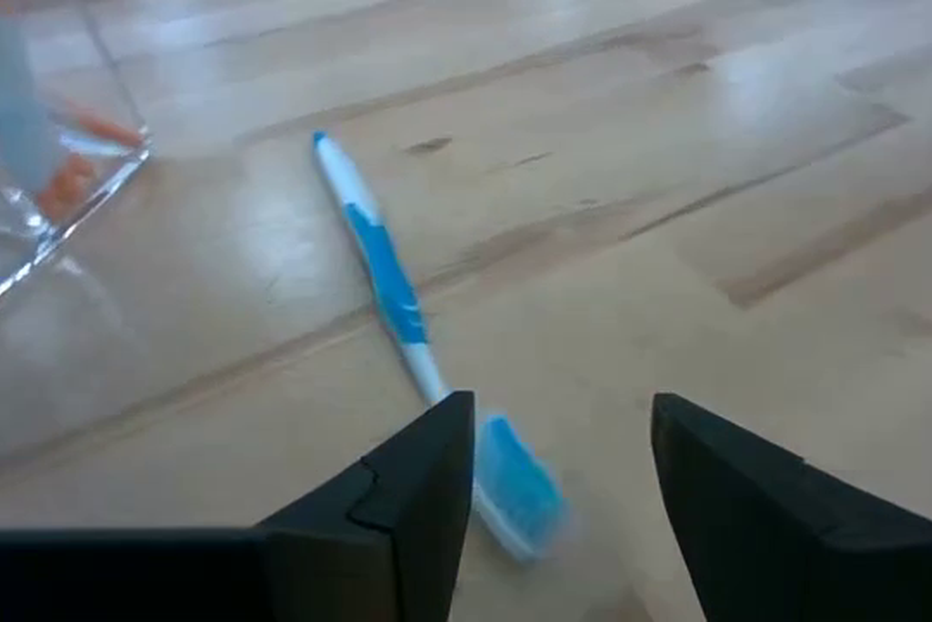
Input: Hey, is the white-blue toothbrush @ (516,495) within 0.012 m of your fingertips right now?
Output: No.
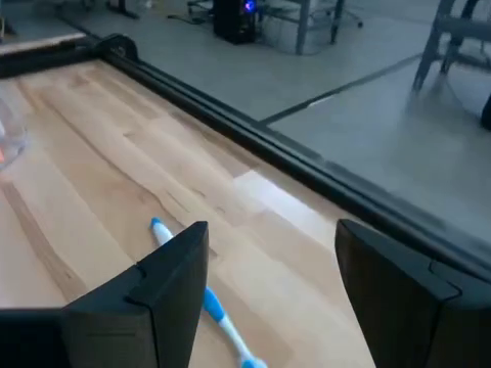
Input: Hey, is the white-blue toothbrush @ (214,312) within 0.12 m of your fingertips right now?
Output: No.
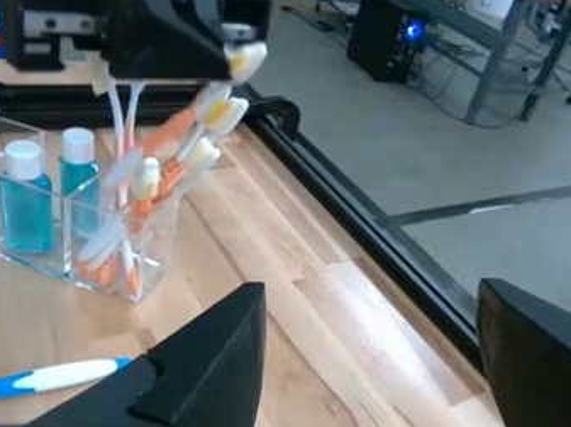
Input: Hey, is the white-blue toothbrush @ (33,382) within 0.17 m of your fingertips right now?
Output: No.
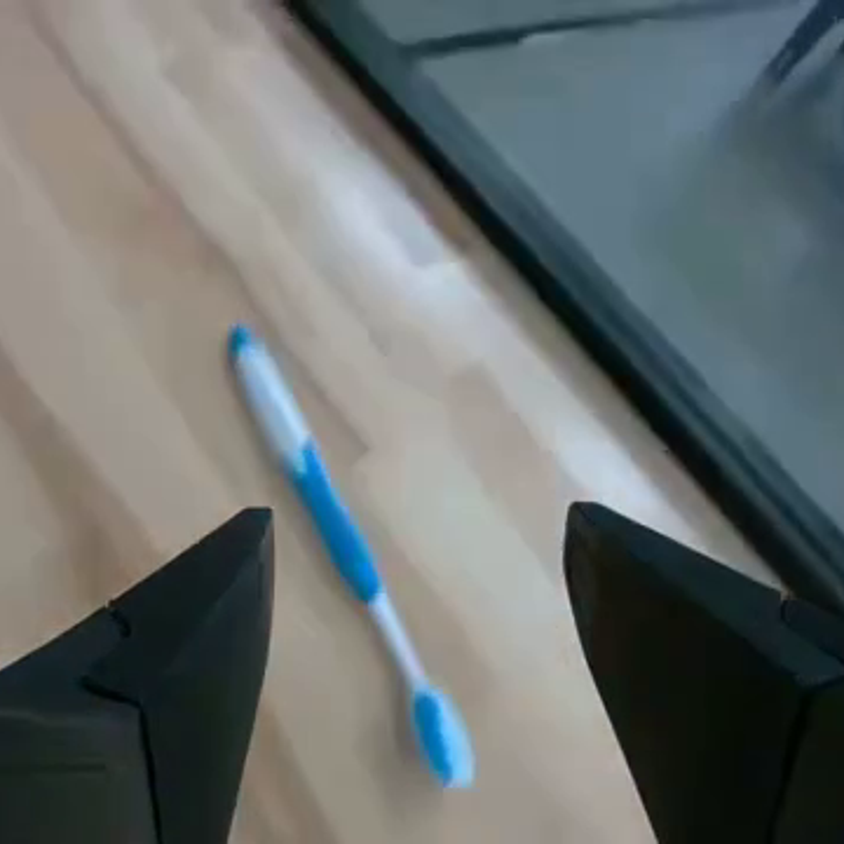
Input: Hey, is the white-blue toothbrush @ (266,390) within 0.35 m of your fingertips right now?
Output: Yes.
